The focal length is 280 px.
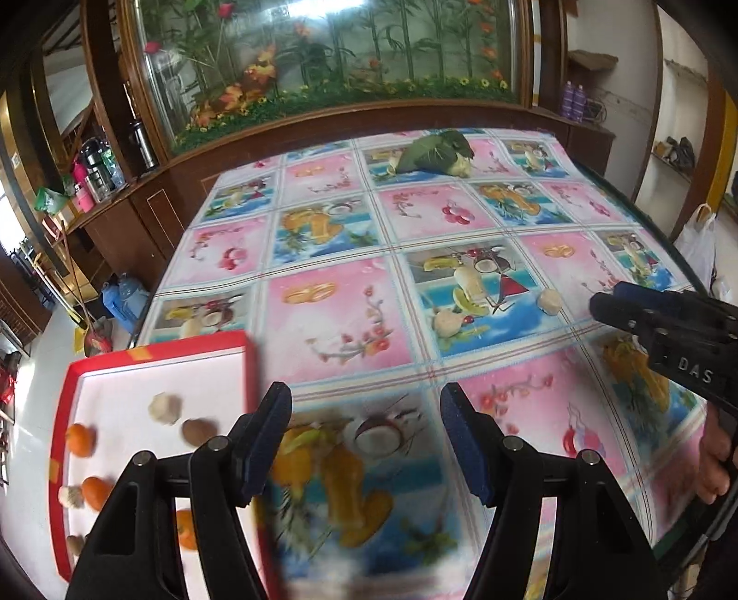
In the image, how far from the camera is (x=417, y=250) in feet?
0.971

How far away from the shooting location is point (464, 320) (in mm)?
235

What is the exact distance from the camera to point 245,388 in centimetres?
18.0

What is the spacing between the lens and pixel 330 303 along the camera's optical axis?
0.262 meters

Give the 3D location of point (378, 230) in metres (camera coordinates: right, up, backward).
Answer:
(0.015, 0.097, -0.327)

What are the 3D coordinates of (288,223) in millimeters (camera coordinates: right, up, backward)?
(-105, 121, -364)

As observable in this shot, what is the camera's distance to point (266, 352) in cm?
23.6

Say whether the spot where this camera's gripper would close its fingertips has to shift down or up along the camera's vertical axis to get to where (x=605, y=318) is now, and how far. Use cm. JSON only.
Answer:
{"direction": "up", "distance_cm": 3.1}

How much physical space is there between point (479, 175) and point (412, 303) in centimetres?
30.8

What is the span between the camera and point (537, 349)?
8.12 inches

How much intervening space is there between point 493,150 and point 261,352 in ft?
1.758

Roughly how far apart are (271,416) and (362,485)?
0.106 m

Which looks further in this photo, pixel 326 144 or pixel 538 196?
pixel 326 144

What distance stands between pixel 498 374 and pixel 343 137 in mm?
1204

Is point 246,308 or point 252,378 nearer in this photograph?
point 252,378

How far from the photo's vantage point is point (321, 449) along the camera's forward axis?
179mm

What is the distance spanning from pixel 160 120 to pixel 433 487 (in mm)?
1574

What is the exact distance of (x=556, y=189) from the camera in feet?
1.233

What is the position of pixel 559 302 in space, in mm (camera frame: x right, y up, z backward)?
(184, 10, -225)

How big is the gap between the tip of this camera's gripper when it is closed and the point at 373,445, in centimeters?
7.3

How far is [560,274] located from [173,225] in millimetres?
1552

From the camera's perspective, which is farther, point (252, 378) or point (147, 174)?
point (147, 174)

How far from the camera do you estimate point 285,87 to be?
93.0 centimetres

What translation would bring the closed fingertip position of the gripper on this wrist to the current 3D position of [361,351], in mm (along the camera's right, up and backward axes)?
(-3, 3, -97)

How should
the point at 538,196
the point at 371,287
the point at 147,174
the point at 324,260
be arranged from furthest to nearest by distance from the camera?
the point at 147,174 → the point at 538,196 → the point at 324,260 → the point at 371,287

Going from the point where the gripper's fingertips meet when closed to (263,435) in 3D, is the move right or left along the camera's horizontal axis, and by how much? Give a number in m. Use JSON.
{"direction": "left", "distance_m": 0.033}

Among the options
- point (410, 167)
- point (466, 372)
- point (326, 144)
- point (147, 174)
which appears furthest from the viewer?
point (147, 174)
